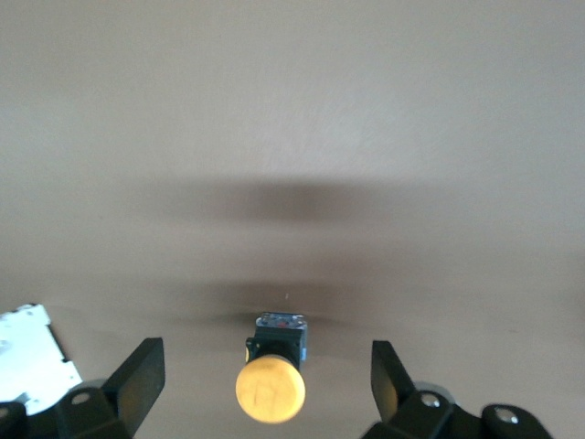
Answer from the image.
**how much to move the arm left or right and up or down so it lines up with the circuit breaker seen at (32,358)
Measure in cm.**
17.8 to the left; 5.0 down

**Identify whether the end effector should move up or down in the wrist image to point at the yellow button seen at (272,379).**
down

**Would the hand remain short of the circuit breaker seen at (32,358) following a 20 centimetres forward move along its axis? Yes or no?**
no

